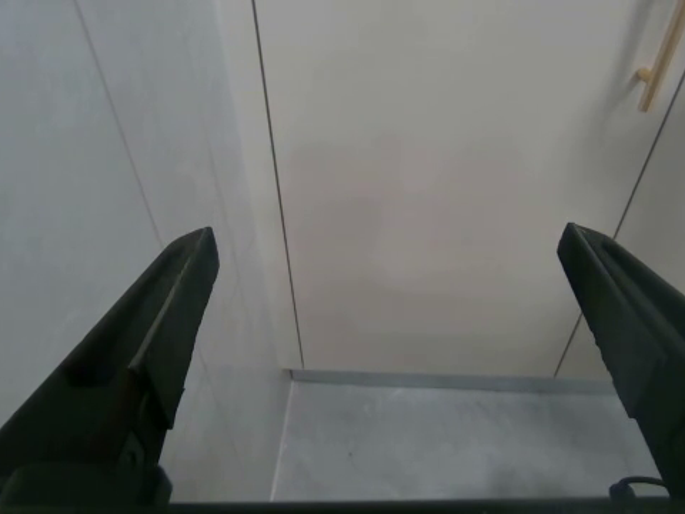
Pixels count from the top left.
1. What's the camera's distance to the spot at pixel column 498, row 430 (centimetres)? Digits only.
75.5
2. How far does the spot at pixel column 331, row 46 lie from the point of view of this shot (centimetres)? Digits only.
40.8
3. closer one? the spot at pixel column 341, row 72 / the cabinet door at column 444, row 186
spot at pixel column 341, row 72
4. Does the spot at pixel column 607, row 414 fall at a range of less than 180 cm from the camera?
Yes
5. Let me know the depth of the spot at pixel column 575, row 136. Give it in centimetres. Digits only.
45.8
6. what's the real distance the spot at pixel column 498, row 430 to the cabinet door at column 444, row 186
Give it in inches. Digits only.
18.4
